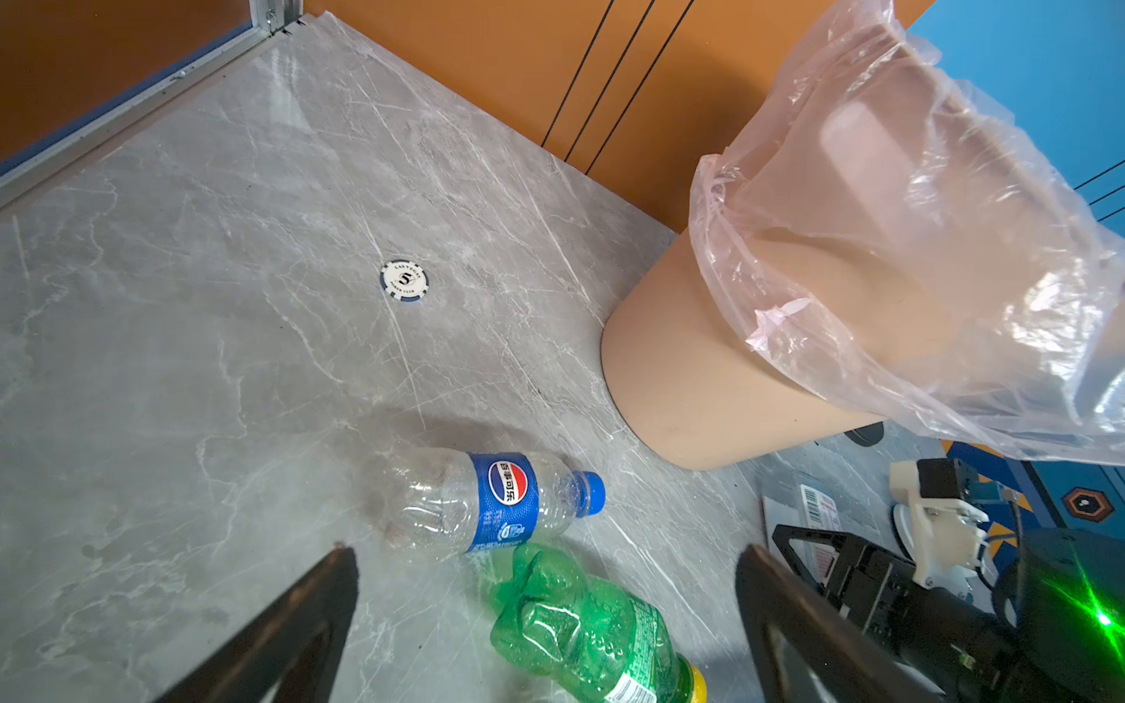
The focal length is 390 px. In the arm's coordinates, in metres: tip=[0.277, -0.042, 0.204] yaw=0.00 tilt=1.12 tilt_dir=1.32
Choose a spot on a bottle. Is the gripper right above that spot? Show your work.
Bottle: pixel (463, 504)
Where the gripper would land: (396, 609)
Error right in the image: about 0.016 m
Error up in the image: about 0.045 m
Image right, in the arm's axes = (cos(yaw), sin(yaw)) = (cos(0.00), sin(0.00)) = (1.000, 0.000)
Image up, in the arm's axes = (-sin(yaw), cos(yaw)) = (0.000, 1.000)
Move = error right * image right + error up * image up = 0.016 * (1.000, 0.000) + 0.045 * (0.000, 1.000) = (0.016, 0.045) m
Goal = tip + move = (0.277, -0.042) + (0.016, 0.045) = (0.293, 0.003) m
Distance to move = sqrt(0.016^2 + 0.045^2) = 0.048 m
Lined up (within 0.02 m)? 0.048 >= 0.02, so no
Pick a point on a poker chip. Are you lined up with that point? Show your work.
Poker chip: pixel (404, 279)
Where the gripper would land: (396, 609)
Error right in the image: about -0.040 m (measured parallel to the ground, though from here the point appears right of the landing spot)
Error up in the image: about 0.225 m
Image right, in the arm's axes = (cos(yaw), sin(yaw)) = (cos(0.00), sin(0.00)) = (1.000, 0.000)
Image up, in the arm's axes = (-sin(yaw), cos(yaw)) = (0.000, 1.000)
Move = error right * image right + error up * image up = -0.040 * (1.000, 0.000) + 0.225 * (0.000, 1.000) = (-0.040, 0.225) m
Goal = tip + move = (0.277, -0.042) + (-0.040, 0.225) = (0.237, 0.183) m
Distance to move = sqrt((-0.040)^2 + 0.225^2) = 0.229 m
Lined up (within 0.02 m)? 0.229 >= 0.02, so no
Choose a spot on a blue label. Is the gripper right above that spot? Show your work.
Blue label: pixel (505, 481)
Where the gripper would land: (396, 609)
Error right in the image: about 0.041 m
Error up in the image: about 0.060 m
Image right, in the arm's axes = (cos(yaw), sin(yaw)) = (cos(0.00), sin(0.00)) = (1.000, 0.000)
Image up, in the arm's axes = (-sin(yaw), cos(yaw)) = (0.000, 1.000)
Move = error right * image right + error up * image up = 0.041 * (1.000, 0.000) + 0.060 * (0.000, 1.000) = (0.041, 0.060) m
Goal = tip + move = (0.277, -0.042) + (0.041, 0.060) = (0.318, 0.018) m
Distance to move = sqrt(0.041^2 + 0.060^2) = 0.073 m
Lined up (within 0.02 m)? 0.073 >= 0.02, so no
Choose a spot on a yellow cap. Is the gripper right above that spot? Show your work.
Yellow cap: pixel (697, 677)
Where the gripper would land: (396, 609)
Error right in the image: about 0.197 m
Error up in the image: about -0.036 m
Image right, in the arm's axes = (cos(yaw), sin(yaw)) = (cos(0.00), sin(0.00)) = (1.000, 0.000)
Image up, in the arm's axes = (-sin(yaw), cos(yaw)) = (0.000, 1.000)
Move = error right * image right + error up * image up = 0.197 * (1.000, 0.000) + (-0.036) * (0.000, 1.000) = (0.197, -0.036) m
Goal = tip + move = (0.277, -0.042) + (0.197, -0.036) = (0.474, -0.078) m
Distance to move = sqrt(0.197^2 + (-0.036)^2) = 0.200 m
Lined up (within 0.02 m)? 0.200 >= 0.02, so no
